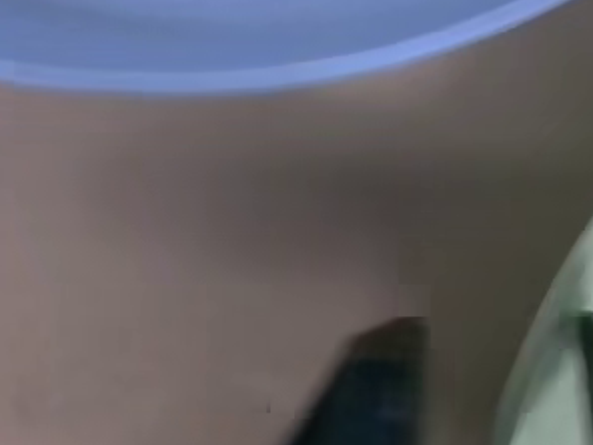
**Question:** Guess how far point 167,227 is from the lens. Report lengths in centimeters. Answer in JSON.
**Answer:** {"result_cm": 11.2}

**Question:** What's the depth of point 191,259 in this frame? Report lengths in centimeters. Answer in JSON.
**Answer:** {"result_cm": 11.3}

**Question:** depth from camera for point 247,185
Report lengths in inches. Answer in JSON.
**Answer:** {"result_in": 4.4}

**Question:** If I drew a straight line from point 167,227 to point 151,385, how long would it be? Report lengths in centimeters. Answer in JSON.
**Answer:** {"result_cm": 2.2}

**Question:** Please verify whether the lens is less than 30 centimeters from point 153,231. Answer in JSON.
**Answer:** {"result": true}

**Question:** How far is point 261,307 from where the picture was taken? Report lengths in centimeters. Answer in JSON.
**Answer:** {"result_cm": 11.3}

